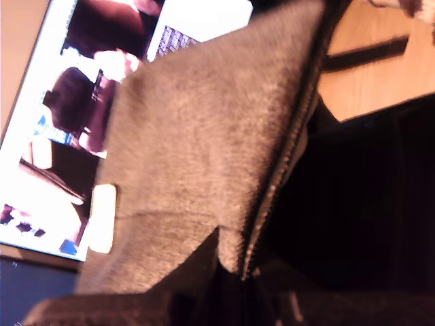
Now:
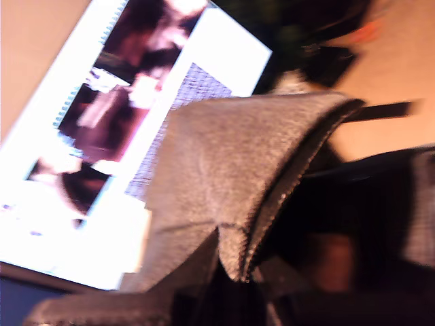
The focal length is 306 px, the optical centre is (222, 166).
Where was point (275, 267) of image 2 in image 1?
on the gripper
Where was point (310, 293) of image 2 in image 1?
on the gripper
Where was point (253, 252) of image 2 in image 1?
on the gripper
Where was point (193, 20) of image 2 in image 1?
out of view
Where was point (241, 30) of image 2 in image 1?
out of view
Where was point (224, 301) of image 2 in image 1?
on the gripper
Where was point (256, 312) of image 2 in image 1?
on the gripper
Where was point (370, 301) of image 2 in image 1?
on the gripper
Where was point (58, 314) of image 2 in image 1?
on the gripper
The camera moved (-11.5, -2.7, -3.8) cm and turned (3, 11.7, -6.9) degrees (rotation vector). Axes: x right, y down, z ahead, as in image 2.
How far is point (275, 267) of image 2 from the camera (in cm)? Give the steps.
Match in image 1: it moves with the camera, so can't triangulate
Depth: about 9.2 cm
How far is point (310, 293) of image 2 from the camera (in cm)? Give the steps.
Match in image 1: it moves with the camera, so can't triangulate
Depth: about 5.7 cm
